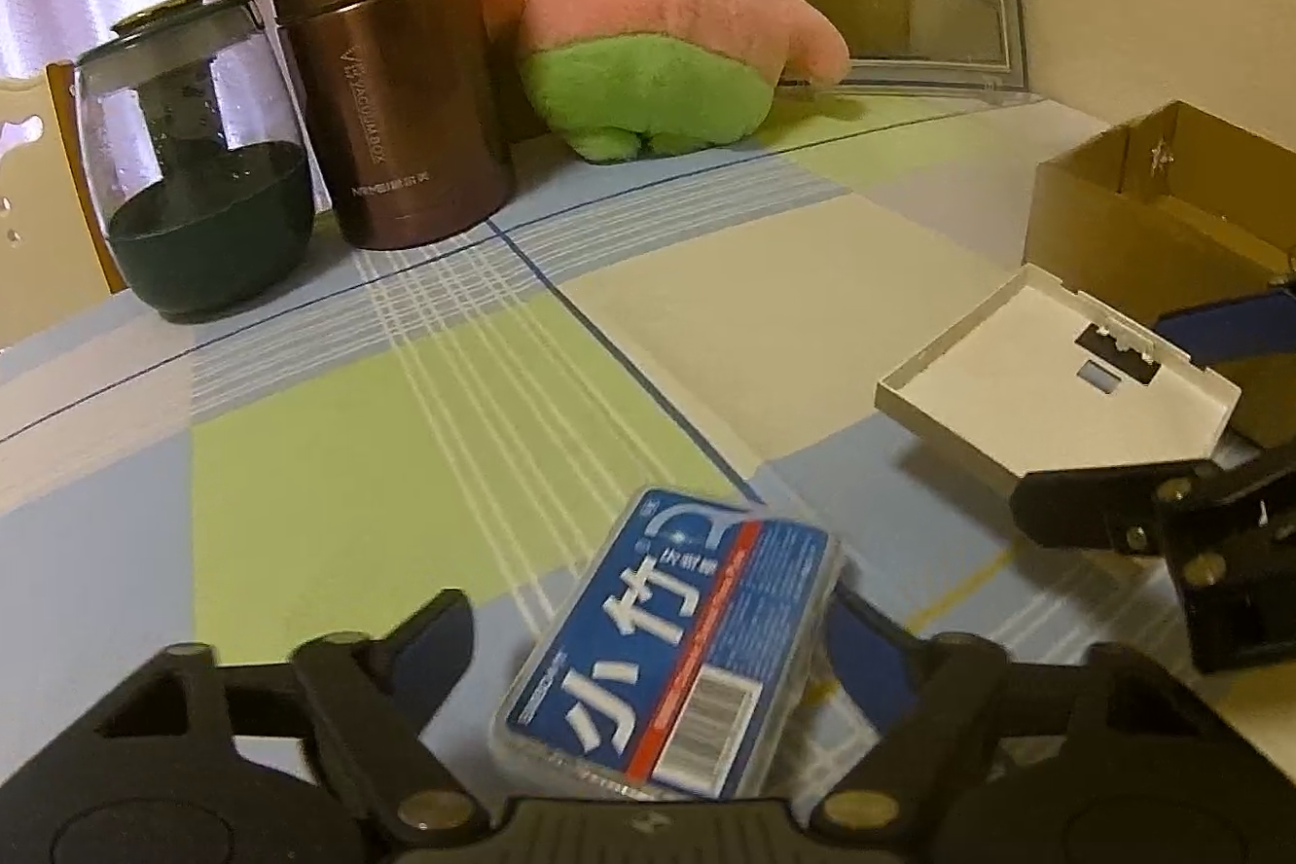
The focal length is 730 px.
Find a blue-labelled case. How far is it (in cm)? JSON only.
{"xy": [669, 643], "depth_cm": 14.5}
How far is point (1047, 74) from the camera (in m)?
0.482
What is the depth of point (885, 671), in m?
0.110
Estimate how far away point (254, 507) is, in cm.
22.4
